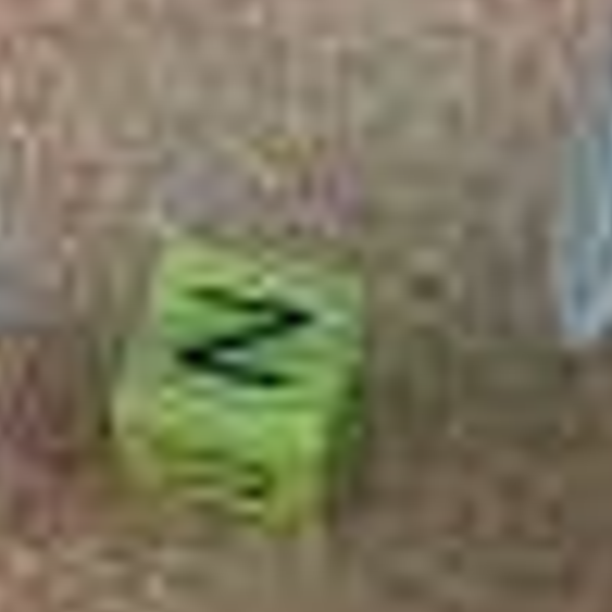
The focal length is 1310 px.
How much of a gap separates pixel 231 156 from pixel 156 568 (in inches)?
3.55

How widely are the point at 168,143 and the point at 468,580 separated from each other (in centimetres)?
11.2

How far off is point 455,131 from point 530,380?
0.060 metres

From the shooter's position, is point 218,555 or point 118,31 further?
point 118,31

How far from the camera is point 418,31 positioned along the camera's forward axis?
296 millimetres

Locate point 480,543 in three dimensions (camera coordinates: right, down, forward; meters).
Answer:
(0.031, 0.043, 0.238)

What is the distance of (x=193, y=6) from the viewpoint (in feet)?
0.983

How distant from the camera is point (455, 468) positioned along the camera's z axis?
0.245m

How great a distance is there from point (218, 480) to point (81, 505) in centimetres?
2.9

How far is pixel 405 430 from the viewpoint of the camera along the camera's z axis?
0.816 feet

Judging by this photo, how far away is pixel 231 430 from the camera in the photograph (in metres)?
0.213

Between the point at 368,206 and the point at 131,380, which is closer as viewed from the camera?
the point at 131,380

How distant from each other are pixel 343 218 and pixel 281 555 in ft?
0.238

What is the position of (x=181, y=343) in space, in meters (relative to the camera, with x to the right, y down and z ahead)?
(-0.021, 0.006, 0.220)

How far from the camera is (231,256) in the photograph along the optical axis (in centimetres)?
22.8

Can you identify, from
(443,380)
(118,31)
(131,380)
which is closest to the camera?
(131,380)

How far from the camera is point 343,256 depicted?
0.875 ft

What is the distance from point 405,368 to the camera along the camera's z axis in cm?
25.5

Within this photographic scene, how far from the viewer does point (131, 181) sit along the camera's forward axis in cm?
27.6

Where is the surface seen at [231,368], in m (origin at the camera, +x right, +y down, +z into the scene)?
(-0.012, 0.010, 0.218)

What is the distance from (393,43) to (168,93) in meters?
0.052

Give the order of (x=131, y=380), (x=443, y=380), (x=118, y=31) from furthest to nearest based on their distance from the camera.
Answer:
(x=118, y=31)
(x=443, y=380)
(x=131, y=380)

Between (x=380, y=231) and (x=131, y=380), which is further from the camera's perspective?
(x=380, y=231)
